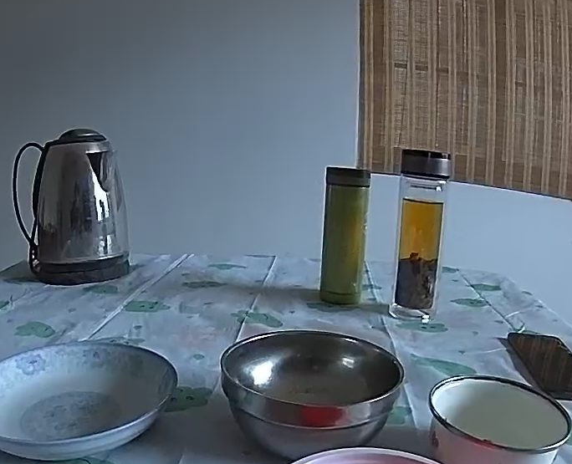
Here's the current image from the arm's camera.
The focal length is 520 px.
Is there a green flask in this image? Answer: Yes
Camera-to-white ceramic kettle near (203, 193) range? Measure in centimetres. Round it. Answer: No white ceramic kettle visible
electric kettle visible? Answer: Yes
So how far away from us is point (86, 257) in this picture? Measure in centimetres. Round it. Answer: About 77 cm
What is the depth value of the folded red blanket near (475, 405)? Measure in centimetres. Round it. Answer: Folded red blanket not visible
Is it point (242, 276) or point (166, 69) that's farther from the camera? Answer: Point (166, 69)
